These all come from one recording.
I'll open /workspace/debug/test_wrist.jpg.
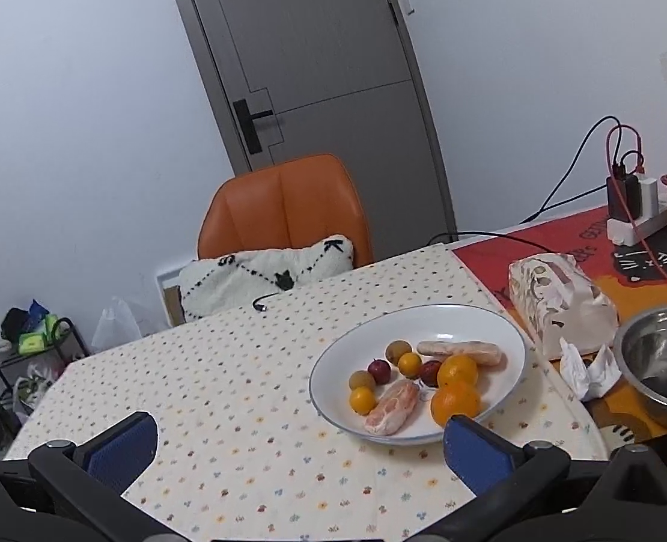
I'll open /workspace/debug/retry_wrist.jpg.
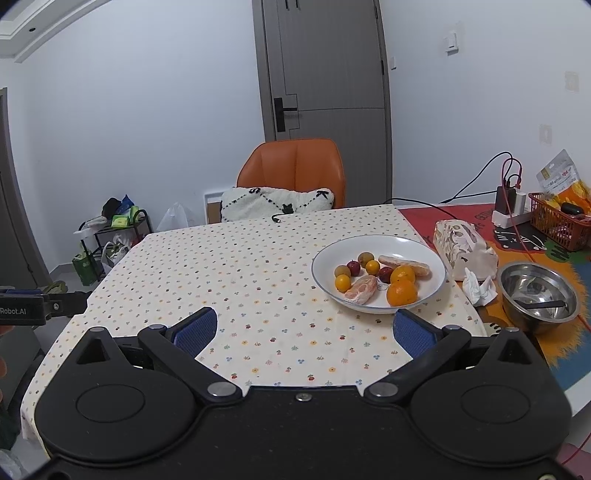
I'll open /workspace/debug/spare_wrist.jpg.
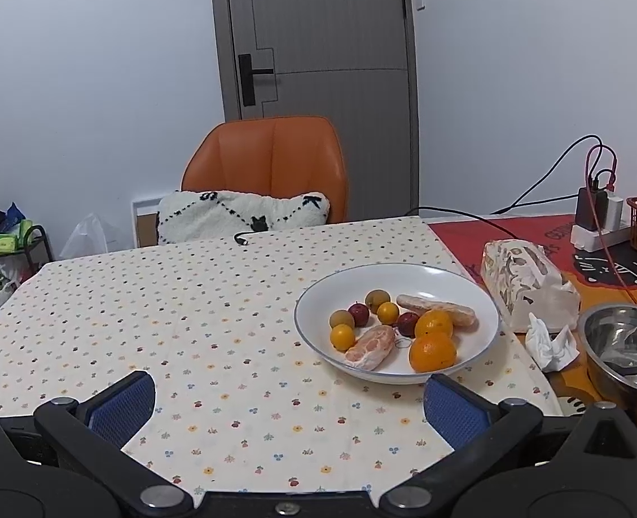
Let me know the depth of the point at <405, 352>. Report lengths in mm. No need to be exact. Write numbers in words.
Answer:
three hundred ninety-nine millimetres
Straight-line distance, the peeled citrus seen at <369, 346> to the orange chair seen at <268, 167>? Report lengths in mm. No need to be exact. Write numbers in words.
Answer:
eight hundred sixty-nine millimetres
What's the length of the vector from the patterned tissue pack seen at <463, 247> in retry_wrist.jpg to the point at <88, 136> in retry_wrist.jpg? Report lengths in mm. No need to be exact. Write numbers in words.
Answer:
two thousand four hundred forty-five millimetres
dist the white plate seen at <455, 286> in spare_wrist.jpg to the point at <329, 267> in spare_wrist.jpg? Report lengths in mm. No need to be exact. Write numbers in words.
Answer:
one hundred ninety-five millimetres
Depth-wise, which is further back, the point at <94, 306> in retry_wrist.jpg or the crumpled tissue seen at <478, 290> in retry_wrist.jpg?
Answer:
the point at <94, 306> in retry_wrist.jpg
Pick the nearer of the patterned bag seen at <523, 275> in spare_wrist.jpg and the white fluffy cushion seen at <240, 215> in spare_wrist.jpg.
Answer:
the patterned bag
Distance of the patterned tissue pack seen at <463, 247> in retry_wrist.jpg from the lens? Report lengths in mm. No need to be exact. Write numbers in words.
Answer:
three hundred ninety-two millimetres
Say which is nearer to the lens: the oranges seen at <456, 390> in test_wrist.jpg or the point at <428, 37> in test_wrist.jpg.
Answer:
the oranges seen at <456, 390> in test_wrist.jpg
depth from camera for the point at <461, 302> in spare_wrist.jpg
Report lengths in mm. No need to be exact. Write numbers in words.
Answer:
four hundred forty-three millimetres
